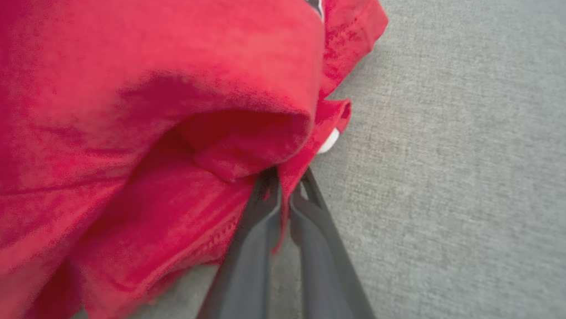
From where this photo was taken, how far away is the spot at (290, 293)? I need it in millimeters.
Roughly 89 millimeters.

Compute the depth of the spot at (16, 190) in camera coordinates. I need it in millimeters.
Roughly 61 millimeters.

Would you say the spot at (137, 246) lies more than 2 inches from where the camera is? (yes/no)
Yes.

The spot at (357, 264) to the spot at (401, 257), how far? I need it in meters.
Roughly 0.015 meters.

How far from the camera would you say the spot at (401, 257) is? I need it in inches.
Roughly 3.6 inches.

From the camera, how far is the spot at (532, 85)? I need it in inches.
Roughly 5.1 inches.

